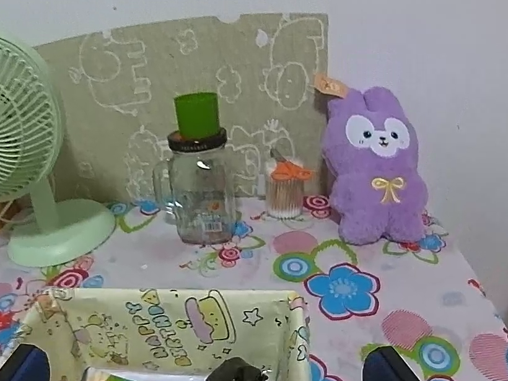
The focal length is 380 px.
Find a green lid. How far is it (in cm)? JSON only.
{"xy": [196, 111], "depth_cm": 41.8}
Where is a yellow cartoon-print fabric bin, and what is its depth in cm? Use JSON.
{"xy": [182, 331], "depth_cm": 27.7}
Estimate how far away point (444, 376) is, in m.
0.274
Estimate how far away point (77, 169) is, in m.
0.616
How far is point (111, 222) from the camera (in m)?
0.557
